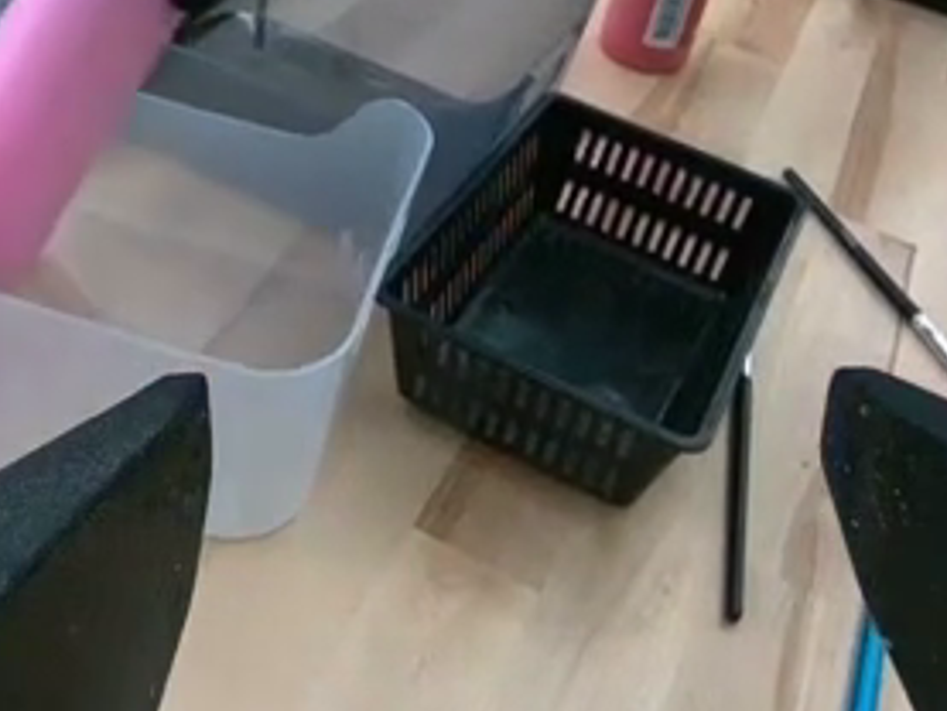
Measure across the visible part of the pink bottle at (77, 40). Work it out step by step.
Real size ~ 4.7 cm
Edge pixels: (10, 4), (145, 78)
Size in pixels = sqrt((145 - 10)**2 + (78 - 4)**2) = 154 px
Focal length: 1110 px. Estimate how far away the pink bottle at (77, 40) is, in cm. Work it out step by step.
Depth = focal length * real size / size in pixels = 1110 * 4.7 / 154 = 33.9 cm
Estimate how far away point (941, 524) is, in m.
0.09
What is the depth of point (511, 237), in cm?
44.6
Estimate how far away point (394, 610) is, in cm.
31.9
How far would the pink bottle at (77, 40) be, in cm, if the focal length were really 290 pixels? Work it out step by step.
Depth = focal length * real size / size in pixels = 290 * 4.7 / 154 = 8.9 cm
